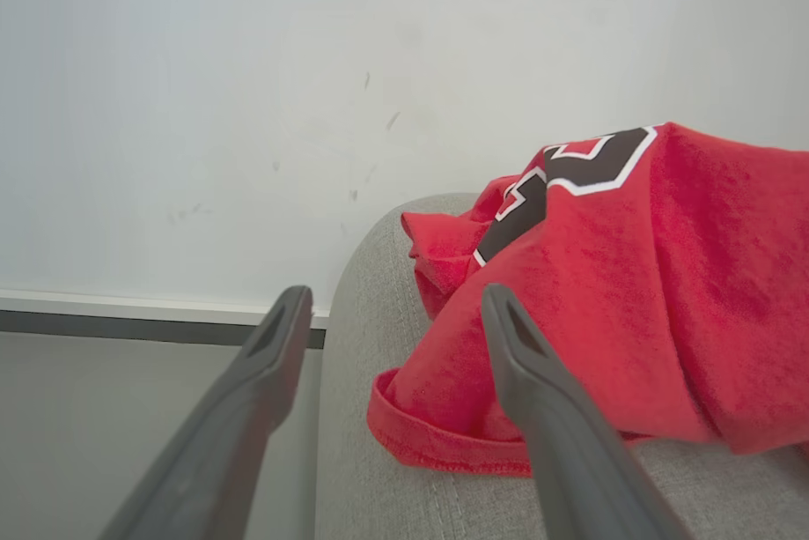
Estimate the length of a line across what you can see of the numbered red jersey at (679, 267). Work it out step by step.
True size ≈ 10.1 cm
Edges: (668, 437), (689, 130)
Size in pixels = √((689 - 668)² + (437 - 130)²) = 308 px
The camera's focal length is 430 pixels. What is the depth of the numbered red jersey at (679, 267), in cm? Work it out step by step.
Depth = focal length · true size / size in pixels = 430 · 10.1 / 308 = 14.1 cm
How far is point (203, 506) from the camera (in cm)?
5.7
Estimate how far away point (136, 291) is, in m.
0.521
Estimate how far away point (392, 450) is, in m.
0.157
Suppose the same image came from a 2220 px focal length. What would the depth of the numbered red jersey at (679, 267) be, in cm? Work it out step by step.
Depth = focal length · true size / size in pixels = 2220 · 10.1 / 308 = 72.8 cm
